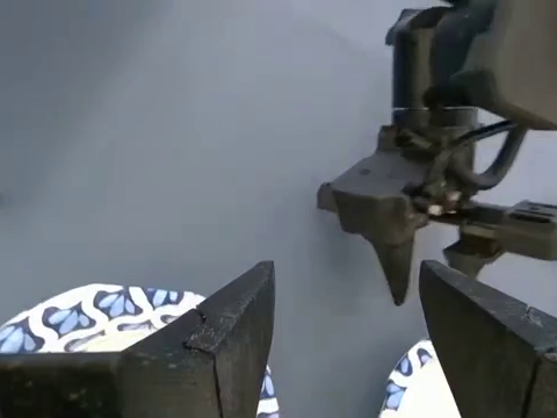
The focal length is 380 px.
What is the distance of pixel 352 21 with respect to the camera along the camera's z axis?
429 millimetres

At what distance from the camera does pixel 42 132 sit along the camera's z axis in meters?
0.305

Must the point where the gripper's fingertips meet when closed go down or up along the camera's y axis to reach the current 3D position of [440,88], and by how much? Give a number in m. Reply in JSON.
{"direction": "up", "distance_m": 0.095}

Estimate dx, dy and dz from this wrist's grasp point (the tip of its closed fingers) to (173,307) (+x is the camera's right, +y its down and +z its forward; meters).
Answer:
(-0.086, 0.042, 0.134)

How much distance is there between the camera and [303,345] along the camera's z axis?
310mm

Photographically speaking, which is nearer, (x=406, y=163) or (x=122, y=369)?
(x=122, y=369)

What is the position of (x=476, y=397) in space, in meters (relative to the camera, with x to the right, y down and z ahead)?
(0.041, 0.039, 0.073)

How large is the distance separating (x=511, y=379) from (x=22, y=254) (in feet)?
1.005

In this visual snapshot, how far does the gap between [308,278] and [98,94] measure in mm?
234

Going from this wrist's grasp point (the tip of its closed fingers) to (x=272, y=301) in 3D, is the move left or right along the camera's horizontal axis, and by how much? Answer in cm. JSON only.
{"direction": "left", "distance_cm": 2.2}

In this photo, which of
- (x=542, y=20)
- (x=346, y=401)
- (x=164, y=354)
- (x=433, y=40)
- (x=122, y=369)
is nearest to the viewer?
(x=122, y=369)

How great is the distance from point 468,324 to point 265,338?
47mm

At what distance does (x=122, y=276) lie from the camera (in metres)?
0.290

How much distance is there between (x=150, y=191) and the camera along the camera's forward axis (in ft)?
1.033

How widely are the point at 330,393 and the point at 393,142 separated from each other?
0.681ft

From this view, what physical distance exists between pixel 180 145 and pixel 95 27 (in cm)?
12.8

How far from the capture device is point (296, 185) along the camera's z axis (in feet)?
1.157

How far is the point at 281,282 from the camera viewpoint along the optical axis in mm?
322

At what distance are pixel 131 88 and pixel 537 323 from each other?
345 millimetres

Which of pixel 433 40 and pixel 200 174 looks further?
pixel 200 174

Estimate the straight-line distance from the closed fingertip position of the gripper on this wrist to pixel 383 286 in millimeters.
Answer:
259

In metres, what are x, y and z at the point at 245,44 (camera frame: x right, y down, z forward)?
(-0.032, -0.163, 0.378)

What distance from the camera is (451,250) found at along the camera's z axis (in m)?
0.261

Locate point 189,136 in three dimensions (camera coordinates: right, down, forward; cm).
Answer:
(-7.6, -6.3, 33.7)

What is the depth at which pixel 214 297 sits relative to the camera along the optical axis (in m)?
0.081

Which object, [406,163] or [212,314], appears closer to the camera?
[212,314]

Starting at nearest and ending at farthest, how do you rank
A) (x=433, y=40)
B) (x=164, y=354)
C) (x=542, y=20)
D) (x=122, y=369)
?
1. (x=122, y=369)
2. (x=164, y=354)
3. (x=542, y=20)
4. (x=433, y=40)
